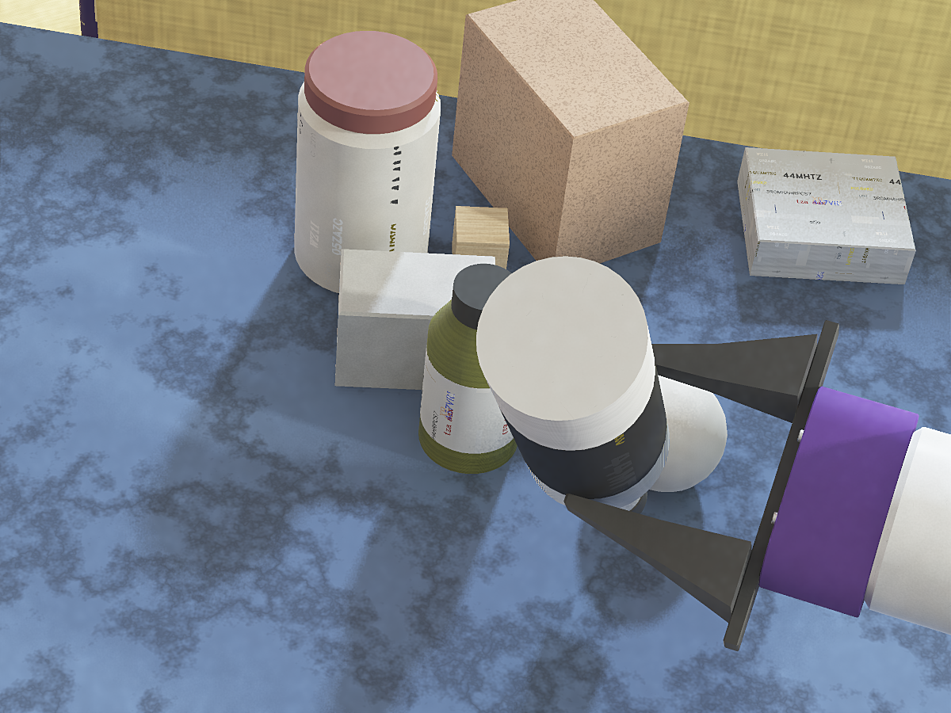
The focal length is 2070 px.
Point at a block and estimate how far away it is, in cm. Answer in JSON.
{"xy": [391, 314], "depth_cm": 98.2}
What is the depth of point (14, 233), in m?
1.072
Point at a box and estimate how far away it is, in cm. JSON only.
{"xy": [824, 216], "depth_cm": 109.4}
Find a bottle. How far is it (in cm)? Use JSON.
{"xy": [460, 383], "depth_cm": 94.2}
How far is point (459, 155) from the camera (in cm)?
113.3
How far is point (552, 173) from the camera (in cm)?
104.1
